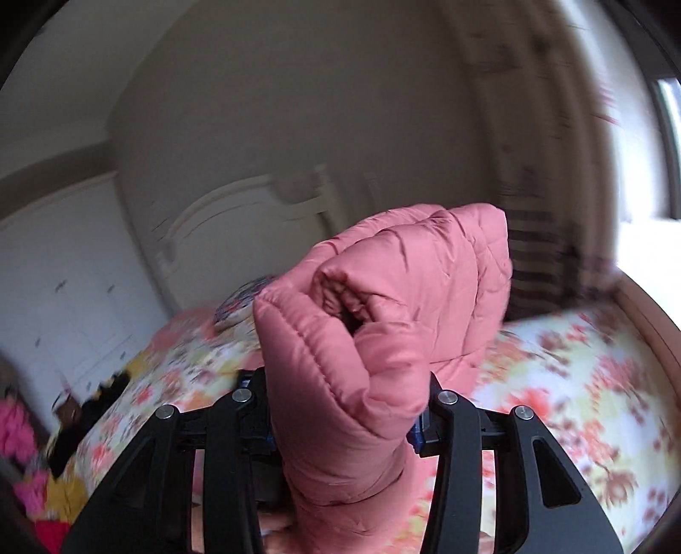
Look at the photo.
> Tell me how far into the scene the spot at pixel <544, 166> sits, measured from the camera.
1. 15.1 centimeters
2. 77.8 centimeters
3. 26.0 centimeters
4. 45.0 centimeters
4. 45.0 centimeters
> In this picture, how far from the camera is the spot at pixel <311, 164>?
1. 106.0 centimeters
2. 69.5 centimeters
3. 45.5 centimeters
1. 106.0 centimeters
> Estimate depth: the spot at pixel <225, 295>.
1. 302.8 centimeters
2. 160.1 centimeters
2. 160.1 centimeters
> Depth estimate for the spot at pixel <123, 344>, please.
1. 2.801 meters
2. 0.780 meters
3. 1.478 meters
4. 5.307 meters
3. 1.478 meters
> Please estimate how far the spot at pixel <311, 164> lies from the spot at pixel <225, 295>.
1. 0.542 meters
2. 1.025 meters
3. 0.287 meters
2. 1.025 meters
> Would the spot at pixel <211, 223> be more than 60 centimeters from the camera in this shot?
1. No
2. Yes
2. Yes
